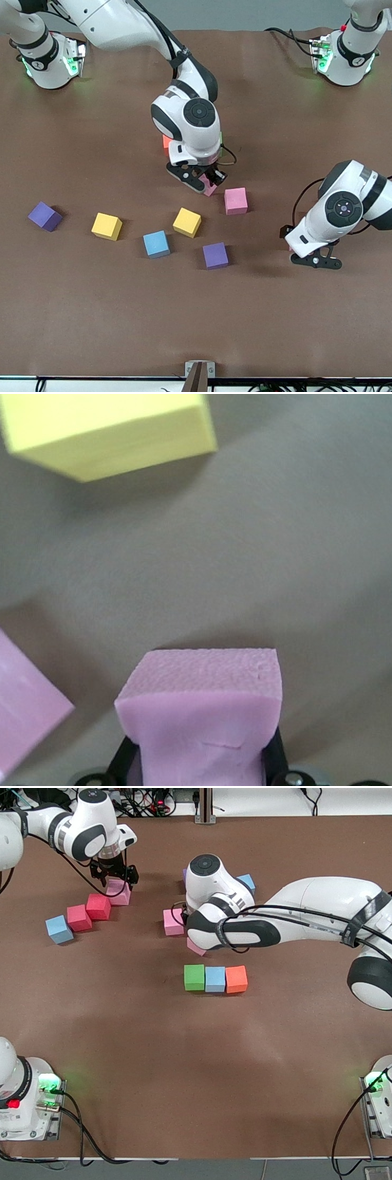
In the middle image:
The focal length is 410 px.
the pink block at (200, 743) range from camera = 0.132m
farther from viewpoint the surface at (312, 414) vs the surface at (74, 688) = The surface at (74, 688)
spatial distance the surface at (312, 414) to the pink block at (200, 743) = 0.142m
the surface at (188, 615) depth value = 0.193m
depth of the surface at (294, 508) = 0.181m
